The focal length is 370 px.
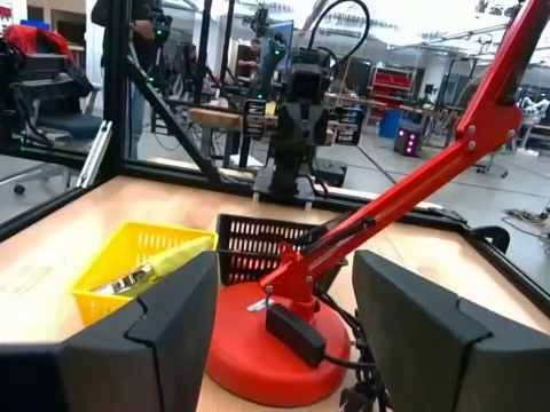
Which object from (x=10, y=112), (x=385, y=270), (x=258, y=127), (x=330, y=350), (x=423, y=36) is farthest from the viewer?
(x=423, y=36)

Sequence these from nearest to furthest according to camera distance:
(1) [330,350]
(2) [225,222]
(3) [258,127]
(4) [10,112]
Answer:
(1) [330,350]
(2) [225,222]
(3) [258,127]
(4) [10,112]

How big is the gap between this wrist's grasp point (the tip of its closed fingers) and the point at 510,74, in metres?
0.235

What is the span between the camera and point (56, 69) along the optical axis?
82.0 centimetres

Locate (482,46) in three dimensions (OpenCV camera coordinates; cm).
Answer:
(245.1, -188.8, 449.4)

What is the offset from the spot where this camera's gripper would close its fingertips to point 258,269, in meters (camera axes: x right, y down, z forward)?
(-0.024, 0.056, 0.325)

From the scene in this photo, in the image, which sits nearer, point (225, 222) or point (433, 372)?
point (433, 372)

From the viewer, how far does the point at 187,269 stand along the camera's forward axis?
0.290 ft

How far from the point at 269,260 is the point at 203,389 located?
16.8 centimetres

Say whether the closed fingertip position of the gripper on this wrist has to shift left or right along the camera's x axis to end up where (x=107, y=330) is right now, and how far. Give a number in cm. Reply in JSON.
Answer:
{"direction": "left", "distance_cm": 3.2}

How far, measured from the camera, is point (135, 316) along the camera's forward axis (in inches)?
2.55

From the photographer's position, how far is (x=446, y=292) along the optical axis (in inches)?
3.10

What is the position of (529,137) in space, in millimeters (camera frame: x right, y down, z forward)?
(3087, -828, 4654)

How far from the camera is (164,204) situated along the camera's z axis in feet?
2.121

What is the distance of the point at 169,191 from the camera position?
712mm

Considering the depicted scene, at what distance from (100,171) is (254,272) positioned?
1.486 ft

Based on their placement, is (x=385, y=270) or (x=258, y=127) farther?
(x=258, y=127)

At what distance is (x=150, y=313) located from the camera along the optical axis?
0.217 feet

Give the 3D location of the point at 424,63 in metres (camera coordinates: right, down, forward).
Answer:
(1.847, -1.768, 4.689)

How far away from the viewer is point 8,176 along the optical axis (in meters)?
2.624

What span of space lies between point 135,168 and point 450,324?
76.6cm

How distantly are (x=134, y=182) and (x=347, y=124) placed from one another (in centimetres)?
42.6

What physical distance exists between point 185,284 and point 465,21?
536.3cm

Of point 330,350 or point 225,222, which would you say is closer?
point 330,350

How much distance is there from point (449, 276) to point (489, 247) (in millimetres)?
155

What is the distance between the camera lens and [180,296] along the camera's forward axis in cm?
7.3

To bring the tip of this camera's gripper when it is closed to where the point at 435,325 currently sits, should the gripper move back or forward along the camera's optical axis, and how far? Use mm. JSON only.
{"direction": "back", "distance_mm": 41}
